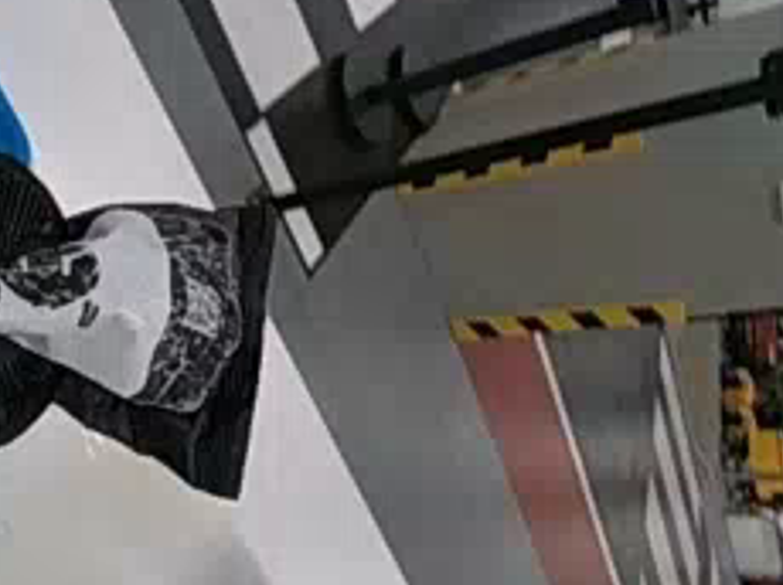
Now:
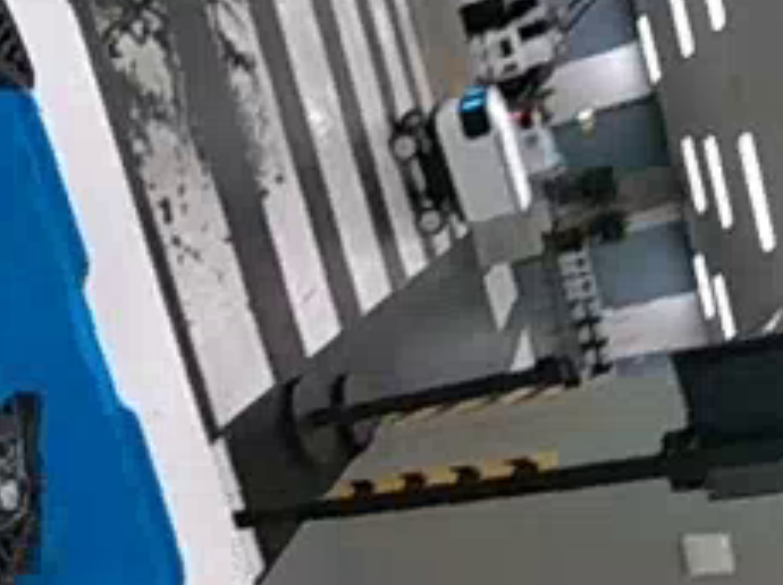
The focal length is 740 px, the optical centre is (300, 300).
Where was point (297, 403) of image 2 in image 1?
[348, 80]
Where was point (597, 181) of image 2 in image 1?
out of view
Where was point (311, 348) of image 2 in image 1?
[361, 20]
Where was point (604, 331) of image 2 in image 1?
out of view
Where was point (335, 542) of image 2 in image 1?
[402, 217]
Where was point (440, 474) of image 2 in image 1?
[509, 143]
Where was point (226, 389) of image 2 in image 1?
[264, 70]
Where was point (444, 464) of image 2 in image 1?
[513, 133]
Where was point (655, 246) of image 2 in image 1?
out of view
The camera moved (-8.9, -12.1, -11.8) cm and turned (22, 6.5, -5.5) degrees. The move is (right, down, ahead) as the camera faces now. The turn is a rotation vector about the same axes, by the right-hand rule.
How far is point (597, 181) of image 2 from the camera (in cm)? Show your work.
In image 1: out of view, so can't triangulate
Depth ≈ 1149.3 cm
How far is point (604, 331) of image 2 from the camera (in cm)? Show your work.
In image 1: out of view, so can't triangulate
Depth ≈ 1168.5 cm
